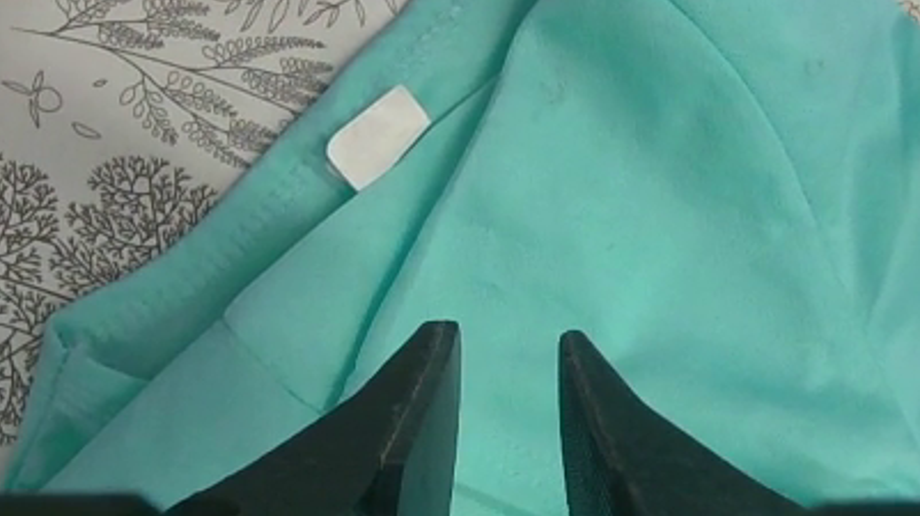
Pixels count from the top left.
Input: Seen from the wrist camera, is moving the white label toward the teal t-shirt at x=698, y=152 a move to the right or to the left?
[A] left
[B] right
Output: [B] right
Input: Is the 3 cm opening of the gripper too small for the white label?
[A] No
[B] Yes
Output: [A] No
